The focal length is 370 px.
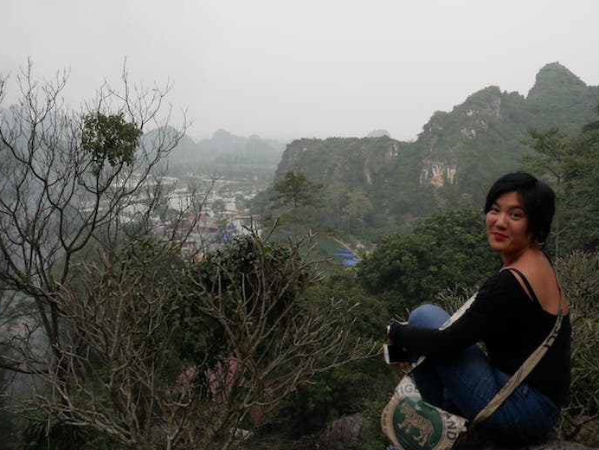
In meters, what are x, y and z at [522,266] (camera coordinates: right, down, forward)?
(0.79, 0.14, 1.31)

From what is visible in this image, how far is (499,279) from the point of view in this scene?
4.18ft

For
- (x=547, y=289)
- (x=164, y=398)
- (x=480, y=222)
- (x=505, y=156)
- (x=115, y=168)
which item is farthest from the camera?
(x=505, y=156)

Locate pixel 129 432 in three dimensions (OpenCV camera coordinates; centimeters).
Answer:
(-113, 138, 262)

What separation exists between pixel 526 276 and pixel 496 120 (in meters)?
64.3

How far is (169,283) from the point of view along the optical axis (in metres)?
4.53

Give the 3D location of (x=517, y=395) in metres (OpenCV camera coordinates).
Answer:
(0.76, 0.59, 1.31)

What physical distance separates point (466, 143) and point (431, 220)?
38482 millimetres

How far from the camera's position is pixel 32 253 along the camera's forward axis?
467 centimetres

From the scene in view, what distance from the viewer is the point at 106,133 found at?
480 cm

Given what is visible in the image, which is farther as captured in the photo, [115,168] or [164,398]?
[115,168]

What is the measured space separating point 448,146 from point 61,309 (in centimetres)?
5375

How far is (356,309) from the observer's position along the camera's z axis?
10067 millimetres

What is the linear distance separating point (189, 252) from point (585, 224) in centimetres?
1271

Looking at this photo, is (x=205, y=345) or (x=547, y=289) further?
(x=205, y=345)

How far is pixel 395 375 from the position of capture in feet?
27.8

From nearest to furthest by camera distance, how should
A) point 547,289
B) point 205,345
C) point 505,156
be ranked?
point 547,289
point 205,345
point 505,156

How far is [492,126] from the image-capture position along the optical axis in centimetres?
5438

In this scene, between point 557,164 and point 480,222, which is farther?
point 480,222

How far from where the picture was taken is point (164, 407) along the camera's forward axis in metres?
2.67

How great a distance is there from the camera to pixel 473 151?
50.0 m

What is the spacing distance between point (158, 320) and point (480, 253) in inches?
600

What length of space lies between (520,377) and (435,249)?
14.8 meters
